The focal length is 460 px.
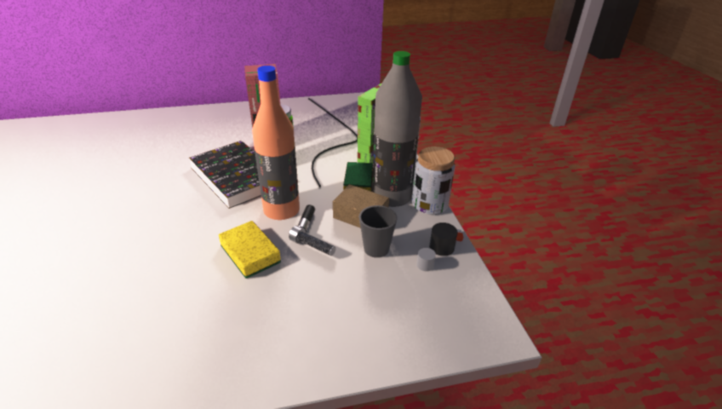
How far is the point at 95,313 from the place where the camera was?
2.444 ft

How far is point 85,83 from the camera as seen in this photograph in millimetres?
1280

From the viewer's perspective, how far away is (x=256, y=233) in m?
0.860

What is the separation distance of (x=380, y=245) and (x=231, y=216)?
32.3 cm

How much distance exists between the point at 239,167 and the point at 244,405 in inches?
21.95

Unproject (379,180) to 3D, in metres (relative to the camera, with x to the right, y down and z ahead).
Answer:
(0.038, -0.050, 0.955)

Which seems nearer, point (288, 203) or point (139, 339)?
point (139, 339)

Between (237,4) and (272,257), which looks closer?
(272,257)

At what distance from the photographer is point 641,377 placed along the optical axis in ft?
4.566

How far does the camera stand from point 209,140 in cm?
119.2

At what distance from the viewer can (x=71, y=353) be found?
0.686 m

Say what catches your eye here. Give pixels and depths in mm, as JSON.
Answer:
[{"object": "battery", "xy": [306, 216], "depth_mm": 918}, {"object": "sponge", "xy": [358, 175], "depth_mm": 1010}, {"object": "jar", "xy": [433, 180], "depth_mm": 905}, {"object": "cap", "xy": [426, 259], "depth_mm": 816}]

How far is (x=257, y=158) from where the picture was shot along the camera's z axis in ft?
2.848

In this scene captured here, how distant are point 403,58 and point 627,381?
1.205 metres

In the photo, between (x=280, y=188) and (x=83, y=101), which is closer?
(x=280, y=188)

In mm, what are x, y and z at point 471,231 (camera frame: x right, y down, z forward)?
(456, 111, 1917)

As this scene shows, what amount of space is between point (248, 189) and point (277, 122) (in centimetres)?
20.9

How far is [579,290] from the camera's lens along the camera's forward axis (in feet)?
5.463
